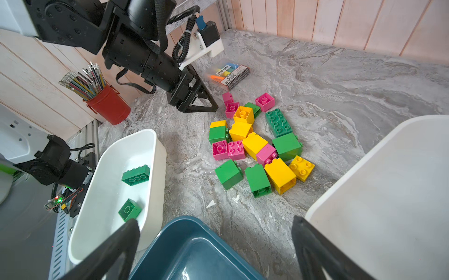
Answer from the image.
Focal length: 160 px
For the wedged pink brick at x=236, y=152, what's the left/right correction for the gripper?
Options: left: 2 inches | right: 2 inches
Answer: right: 2 inches
Test item: indicate whether the bright green square brick at x=256, y=175 is located left or right of the gripper.
Options: right | left
Answer: right
Am I, at my fingertips, closer than 26 inches to the white container at x=138, y=150?
Options: No | Yes
Answer: Yes
Ignoring left-right and up-down, how far ahead of the fingers along the gripper's axis is the wedged pink brick at x=236, y=152?
Options: 2 inches | 4 inches | 8 inches
Answer: 8 inches
